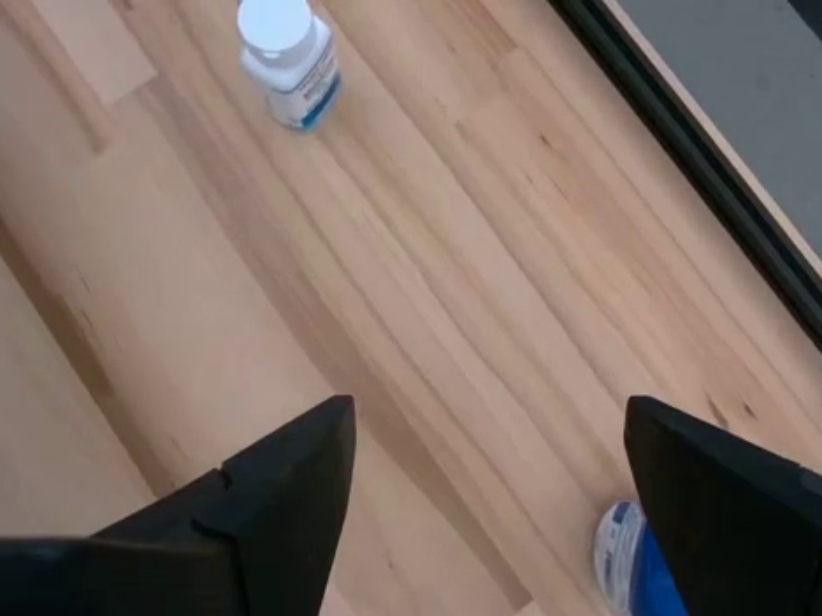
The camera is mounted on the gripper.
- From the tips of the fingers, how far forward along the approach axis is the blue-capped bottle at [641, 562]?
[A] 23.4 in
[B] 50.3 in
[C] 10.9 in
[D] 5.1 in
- D
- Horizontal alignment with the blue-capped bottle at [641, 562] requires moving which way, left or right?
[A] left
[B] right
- B
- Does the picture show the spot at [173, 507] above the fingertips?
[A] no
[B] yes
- A
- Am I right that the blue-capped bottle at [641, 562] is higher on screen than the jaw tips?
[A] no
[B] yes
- A
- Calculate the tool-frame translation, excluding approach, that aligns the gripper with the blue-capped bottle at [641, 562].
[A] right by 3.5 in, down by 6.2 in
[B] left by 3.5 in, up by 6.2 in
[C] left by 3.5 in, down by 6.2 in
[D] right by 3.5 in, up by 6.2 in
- A
